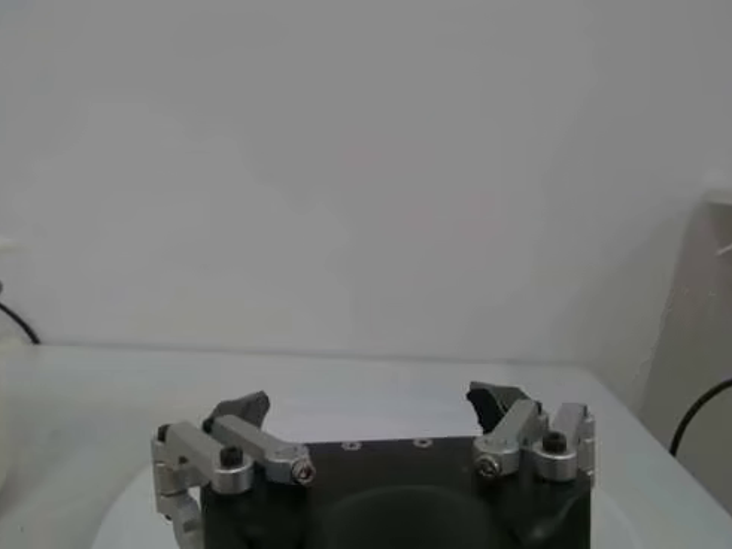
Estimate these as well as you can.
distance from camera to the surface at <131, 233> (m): 0.618
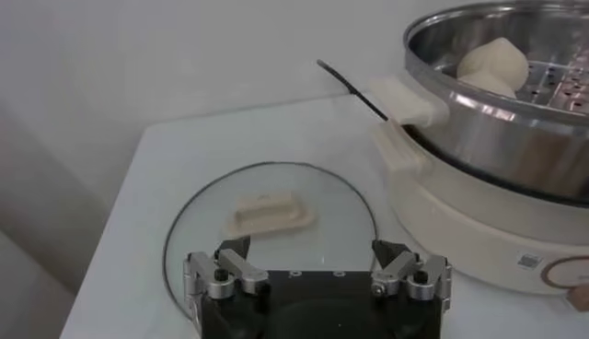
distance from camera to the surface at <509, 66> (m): 0.340
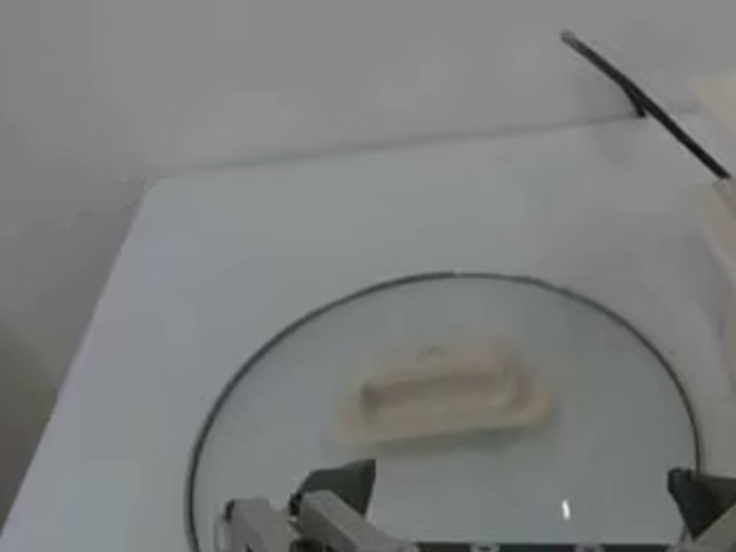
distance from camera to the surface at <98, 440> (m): 0.451
